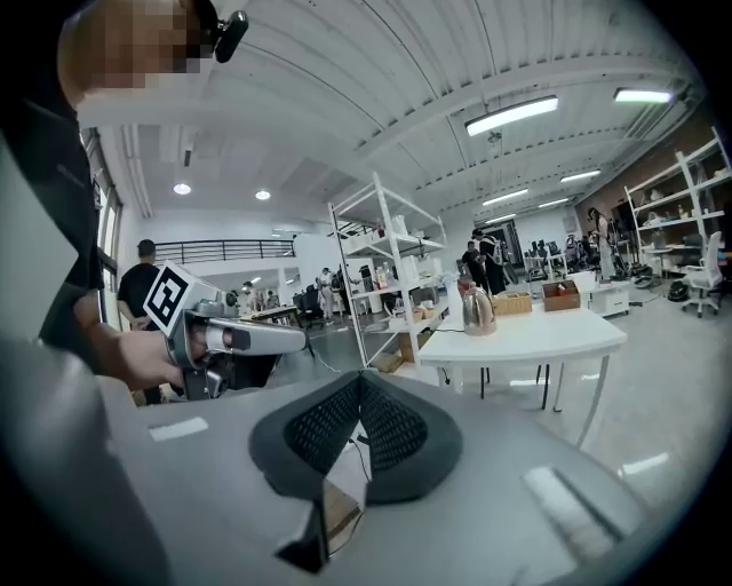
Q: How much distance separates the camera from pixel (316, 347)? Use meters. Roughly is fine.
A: Roughly 2.8 metres from the viewpoint.
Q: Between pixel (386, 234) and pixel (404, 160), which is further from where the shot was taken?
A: Pixel (404, 160) is the more distant one.
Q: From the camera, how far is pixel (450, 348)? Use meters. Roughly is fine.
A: Approximately 0.7 metres.
